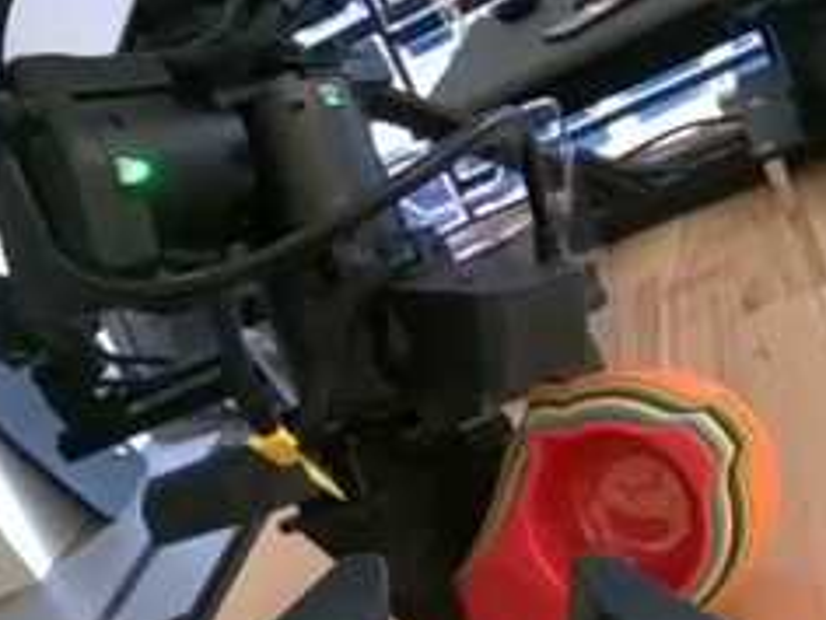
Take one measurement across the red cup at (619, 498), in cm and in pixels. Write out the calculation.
Actual size ≈ 10.5 cm
Endpoints: (459, 569), (764, 436)
Size in pixels = sqrt((764 - 459)^2 + (569 - 436)^2) = 333 px
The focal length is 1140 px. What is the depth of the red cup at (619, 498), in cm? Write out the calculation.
Distance = focal length * actual size / size in pixels = 1140 * 10.5 / 333 = 35.9 cm
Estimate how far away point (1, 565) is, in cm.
328.6
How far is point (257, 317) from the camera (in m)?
0.387
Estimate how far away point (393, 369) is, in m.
0.360
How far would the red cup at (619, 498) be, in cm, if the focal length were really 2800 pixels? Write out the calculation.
Distance = focal length * actual size / size in pixels = 2800 * 10.5 / 333 = 88.3 cm
